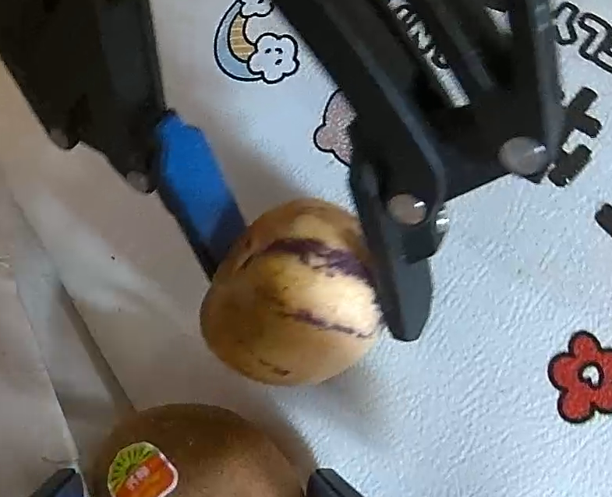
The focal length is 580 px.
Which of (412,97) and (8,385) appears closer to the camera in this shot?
(412,97)

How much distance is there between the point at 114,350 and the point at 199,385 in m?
0.048

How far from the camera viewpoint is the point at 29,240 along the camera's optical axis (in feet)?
0.848

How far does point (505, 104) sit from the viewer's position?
0.084m

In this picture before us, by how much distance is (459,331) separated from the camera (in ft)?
0.497

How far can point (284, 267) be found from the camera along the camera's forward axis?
131mm

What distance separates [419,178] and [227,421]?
8.4 cm

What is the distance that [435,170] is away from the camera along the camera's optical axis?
10.0 cm

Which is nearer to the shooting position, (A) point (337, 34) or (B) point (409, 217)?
(A) point (337, 34)

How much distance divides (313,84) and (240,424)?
11.7 centimetres

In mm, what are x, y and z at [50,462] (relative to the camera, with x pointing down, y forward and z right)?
(63, 151, -75)

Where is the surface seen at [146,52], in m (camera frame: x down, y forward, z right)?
(-0.048, 0.128, -0.036)

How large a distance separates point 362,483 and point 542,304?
70 mm

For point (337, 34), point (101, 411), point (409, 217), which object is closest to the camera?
point (337, 34)

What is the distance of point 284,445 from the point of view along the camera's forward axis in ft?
0.552

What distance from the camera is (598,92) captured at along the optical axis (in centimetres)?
14.5

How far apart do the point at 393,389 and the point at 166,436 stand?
0.064 metres

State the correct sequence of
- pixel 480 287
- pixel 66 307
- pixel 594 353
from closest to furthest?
1. pixel 594 353
2. pixel 480 287
3. pixel 66 307

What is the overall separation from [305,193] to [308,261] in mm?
62

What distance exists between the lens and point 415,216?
0.110m

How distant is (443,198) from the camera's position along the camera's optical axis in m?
0.106

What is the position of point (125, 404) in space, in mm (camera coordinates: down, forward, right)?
(58, 203, -67)

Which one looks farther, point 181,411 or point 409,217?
point 181,411
